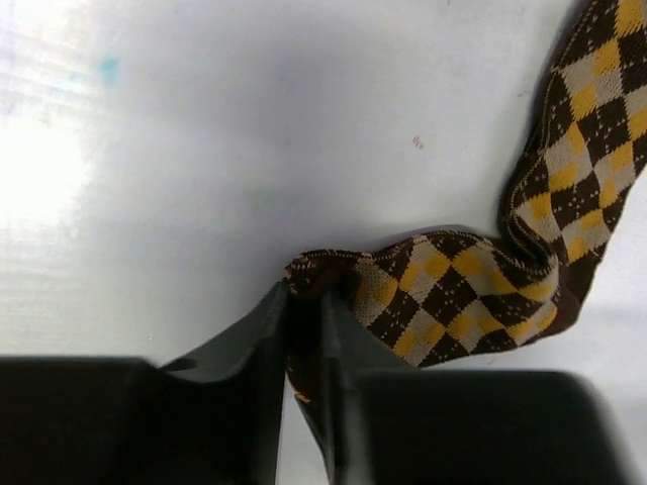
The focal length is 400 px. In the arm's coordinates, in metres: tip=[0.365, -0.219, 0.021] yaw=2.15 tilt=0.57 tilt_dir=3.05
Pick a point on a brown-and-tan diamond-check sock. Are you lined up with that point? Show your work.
Brown-and-tan diamond-check sock: pixel (443, 295)
Where the gripper would land: (306, 292)
Offset right in the picture ≈ 0.064 m
Offset up in the picture ≈ -0.016 m
Picture right, in the arm's axes = (cos(yaw), sin(yaw)) = (cos(2.15), sin(2.15)) = (-0.547, 0.837)
Picture up, in the arm's axes = (-sin(yaw), cos(yaw)) = (-0.837, -0.547)
Move = offset right × picture right + offset up × picture up = 0.064 × (-0.547, 0.837) + (-0.016) × (-0.837, -0.547) = (-0.022, 0.062) m
New position = tip + move = (0.365, -0.219) + (-0.022, 0.062) = (0.343, -0.157) m
Length of the move = √((-0.022)² + 0.062²) = 0.066 m
Lined up (within 0.02 m)? 0.066 ≥ 0.02, so no
